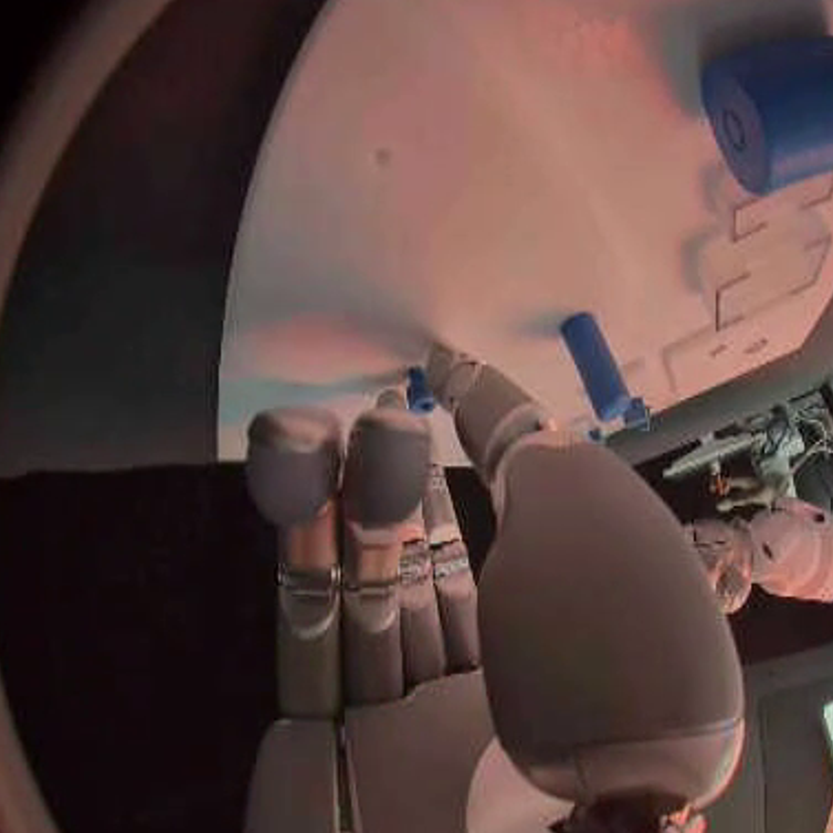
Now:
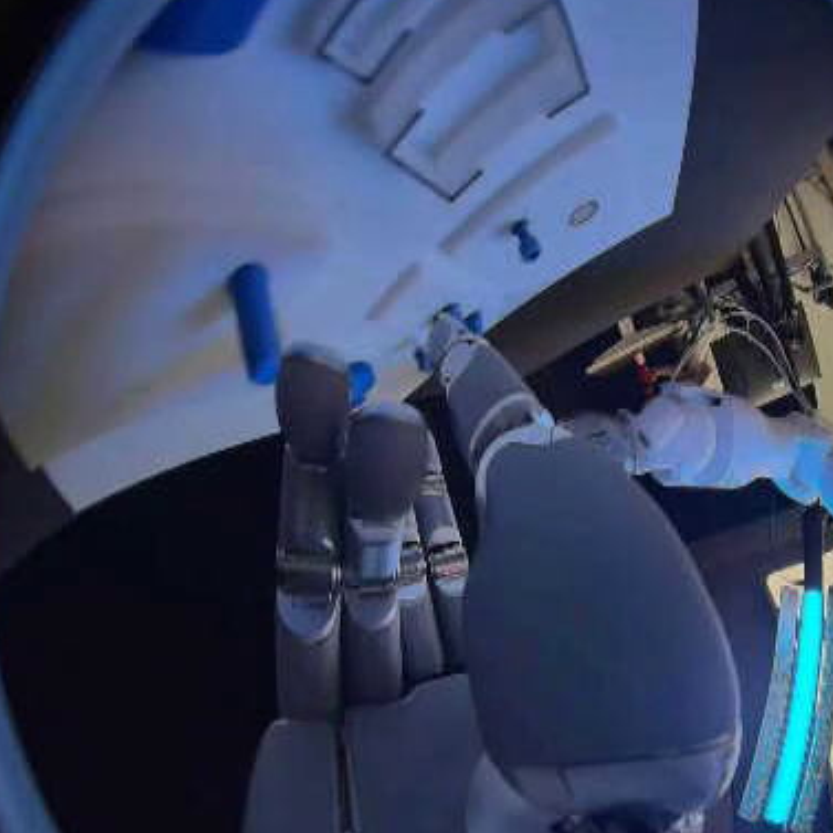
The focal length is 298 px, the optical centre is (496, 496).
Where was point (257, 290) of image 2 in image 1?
[601, 338]
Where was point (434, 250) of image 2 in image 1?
[656, 352]
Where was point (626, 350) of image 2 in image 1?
[702, 458]
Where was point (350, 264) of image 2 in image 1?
[614, 343]
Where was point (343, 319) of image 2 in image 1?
[572, 386]
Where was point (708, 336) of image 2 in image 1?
[785, 450]
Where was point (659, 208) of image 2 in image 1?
[793, 344]
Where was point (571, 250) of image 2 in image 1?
[728, 371]
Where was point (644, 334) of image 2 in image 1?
[721, 444]
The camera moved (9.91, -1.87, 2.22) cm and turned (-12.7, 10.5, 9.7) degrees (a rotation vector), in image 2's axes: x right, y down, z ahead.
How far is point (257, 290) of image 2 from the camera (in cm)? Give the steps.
Same point in image 1: (601, 338)
Lens distortion: too large to triangulate
Estimated depth ~ 7.8 cm
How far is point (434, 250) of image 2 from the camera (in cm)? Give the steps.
Same point in image 1: (656, 352)
Lens distortion: too large to triangulate
Estimated depth ~ 14.7 cm
